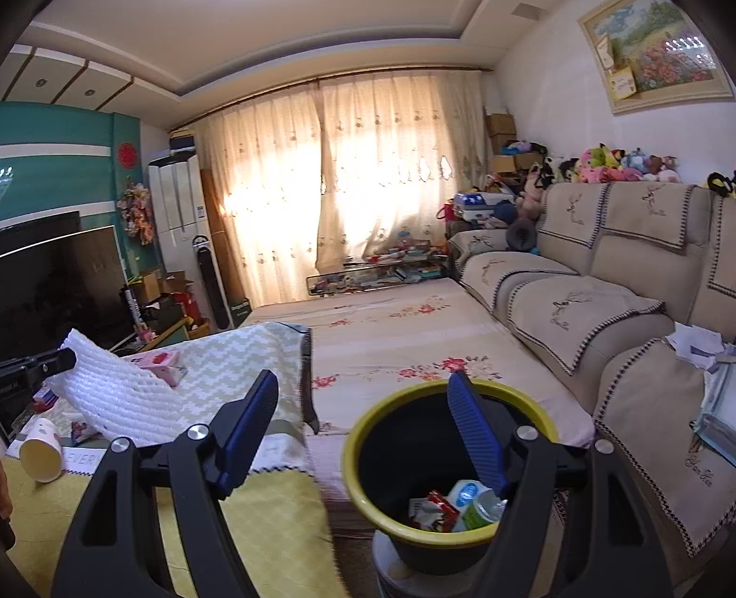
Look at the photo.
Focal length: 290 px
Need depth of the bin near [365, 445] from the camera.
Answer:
30.3 centimeters.
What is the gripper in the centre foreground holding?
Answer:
nothing, its jaws are empty
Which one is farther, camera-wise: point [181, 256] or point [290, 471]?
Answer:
Point [181, 256].
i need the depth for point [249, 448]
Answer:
7.7 centimeters.
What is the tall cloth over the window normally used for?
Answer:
blocking light and giving privacy
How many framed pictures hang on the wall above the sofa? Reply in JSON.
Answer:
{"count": 1}
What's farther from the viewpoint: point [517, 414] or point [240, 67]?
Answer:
Point [240, 67].
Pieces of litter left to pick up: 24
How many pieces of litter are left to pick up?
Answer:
24 pieces
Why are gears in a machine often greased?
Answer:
Grease reduces friction and wear between the moving teeth.
